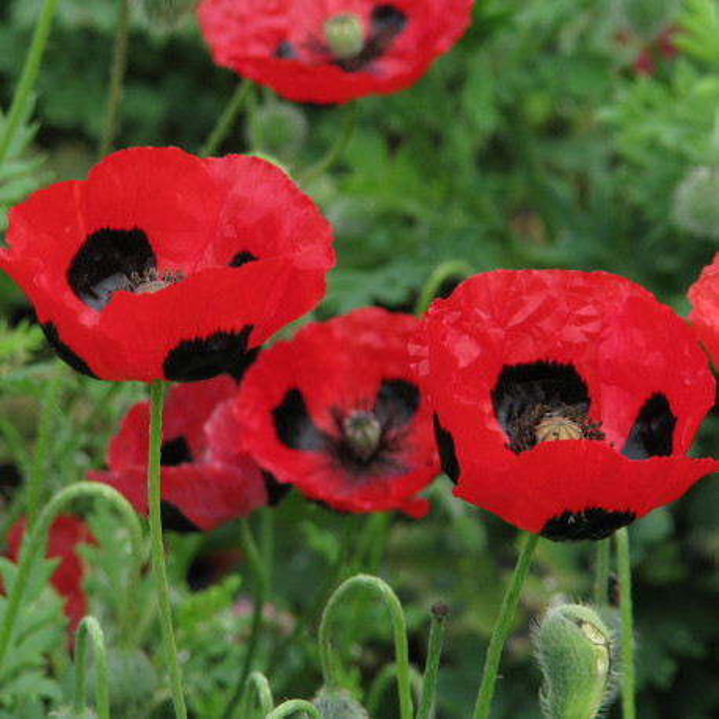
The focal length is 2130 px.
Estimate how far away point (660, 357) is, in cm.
49.0
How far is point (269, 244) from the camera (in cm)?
50.0
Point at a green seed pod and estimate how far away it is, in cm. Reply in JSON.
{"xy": [344, 35], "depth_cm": 72.8}
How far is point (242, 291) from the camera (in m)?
0.464
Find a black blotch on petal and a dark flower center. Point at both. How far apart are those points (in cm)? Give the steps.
Black blotch on petal: pixel (537, 390), depth ≈ 51.2 cm
Dark flower center: pixel (352, 38), depth ≈ 72.9 cm
Difference across the image ≈ 12.6 cm
Depth difference = 72.9 - 51.2 = 21.7 cm
Distance = √(difference across the image² + depth difference²) = √(12.6² + 21.7²) = 25.1 cm
